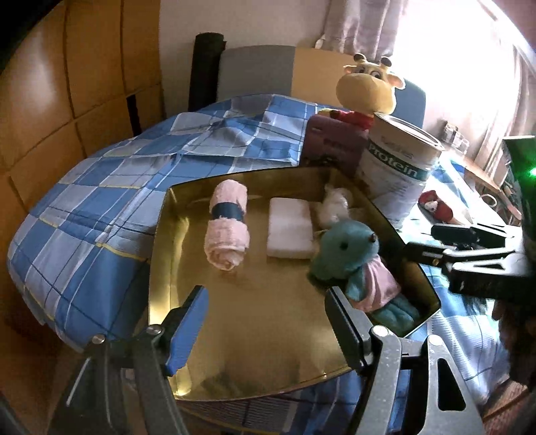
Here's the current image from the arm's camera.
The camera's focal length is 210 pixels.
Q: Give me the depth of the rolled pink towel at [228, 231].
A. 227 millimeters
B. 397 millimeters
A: A. 227 millimeters
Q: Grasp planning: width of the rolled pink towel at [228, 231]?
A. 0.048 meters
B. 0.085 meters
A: A. 0.048 meters
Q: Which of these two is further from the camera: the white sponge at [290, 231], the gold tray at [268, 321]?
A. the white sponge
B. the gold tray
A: A. the white sponge
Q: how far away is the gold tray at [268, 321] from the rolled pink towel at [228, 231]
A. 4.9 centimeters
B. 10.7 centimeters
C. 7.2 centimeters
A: B. 10.7 centimeters
